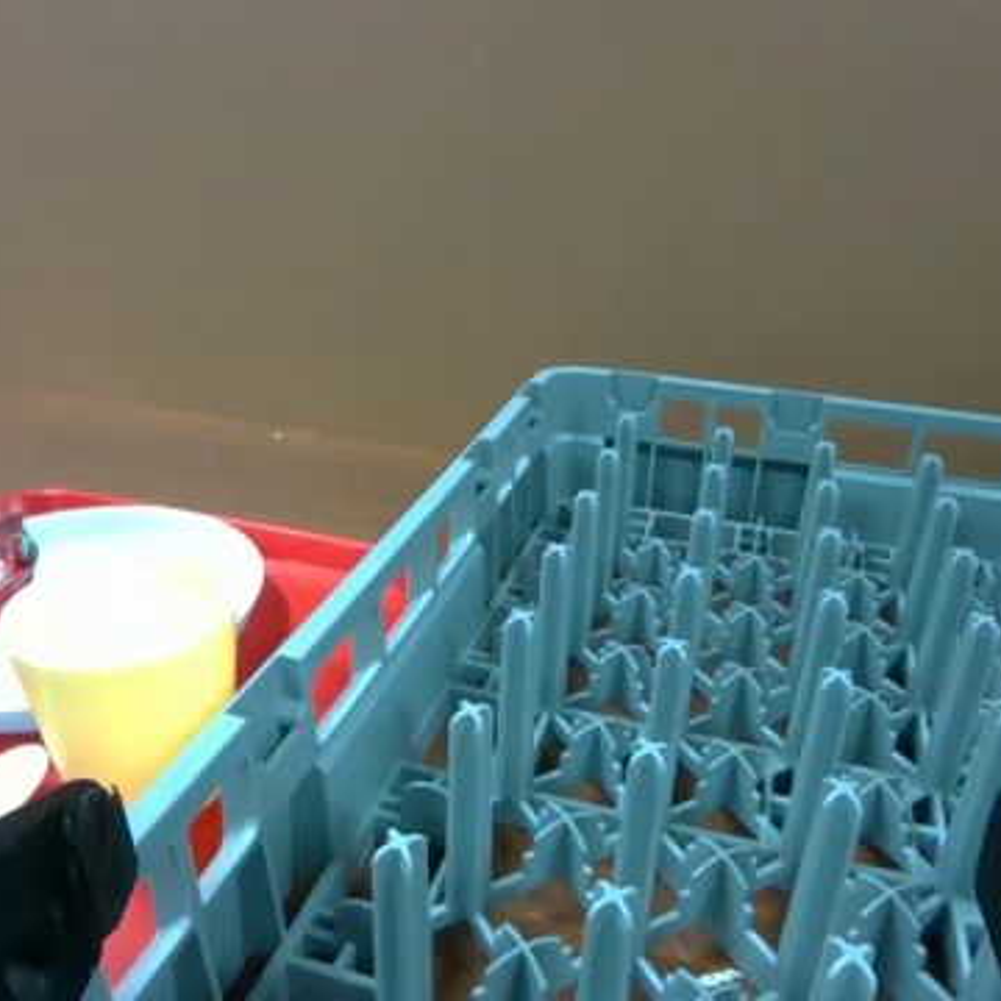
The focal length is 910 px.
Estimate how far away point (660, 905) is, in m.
0.306
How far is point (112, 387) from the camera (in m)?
0.731
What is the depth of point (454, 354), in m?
0.640
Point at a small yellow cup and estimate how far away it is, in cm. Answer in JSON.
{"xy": [115, 629], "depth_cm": 32.6}
